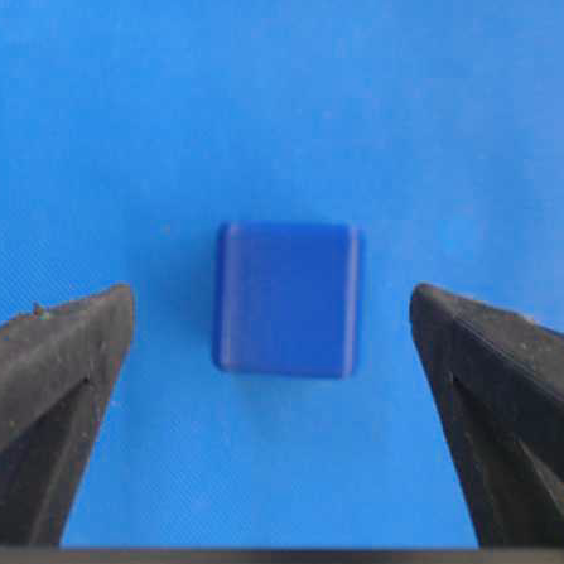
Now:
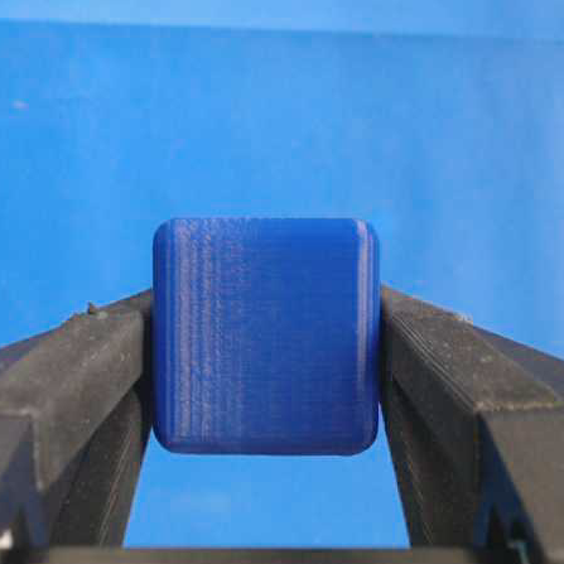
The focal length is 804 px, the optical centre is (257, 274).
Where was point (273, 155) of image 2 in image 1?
[295, 133]
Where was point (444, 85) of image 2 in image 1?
[548, 29]
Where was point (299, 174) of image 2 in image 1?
[334, 161]
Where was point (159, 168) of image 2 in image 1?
[128, 151]
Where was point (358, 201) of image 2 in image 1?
[421, 200]
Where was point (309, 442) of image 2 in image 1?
moved
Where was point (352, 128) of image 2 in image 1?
[412, 92]
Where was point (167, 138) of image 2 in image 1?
[139, 106]
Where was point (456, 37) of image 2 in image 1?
out of view
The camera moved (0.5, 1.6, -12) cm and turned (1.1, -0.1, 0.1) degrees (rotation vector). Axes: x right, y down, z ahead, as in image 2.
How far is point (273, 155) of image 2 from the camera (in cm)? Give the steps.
Same point in image 1: (295, 133)
Lens distortion: small
With the camera's turn undone = (295, 133) rotated by (-1.1, 0.1, -0.1) degrees = (296, 149)
Shift in x = 296 − 273 = 23 px
Pixels from centre = 296 − 257 = 39 px
Depth = (focal length × move right − pixels from centre × move ahead) / shift = (804 × 0.5 − 39 × (-12)) / 23 = (402 − (-468)) / 23 = 870 / 23 = 37.8 cm
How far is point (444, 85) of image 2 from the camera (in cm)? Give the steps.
Same point in image 1: (548, 29)
Lens distortion: small
With the camera's turn undone = (548, 29) rotated by (-1.1, 0.1, -0.1) degrees = (548, 45)
Shift in x = 548 − 444 = 104 px
Pixels from centre = 548 − 257 = 291 px
Depth = (focal length × move right − pixels from centre × move ahead) / shift = (804 × 0.5 − 291 × (-12)) / 104 = (402 − (-3492)) / 104 = 3894 / 104 = 37.4 cm
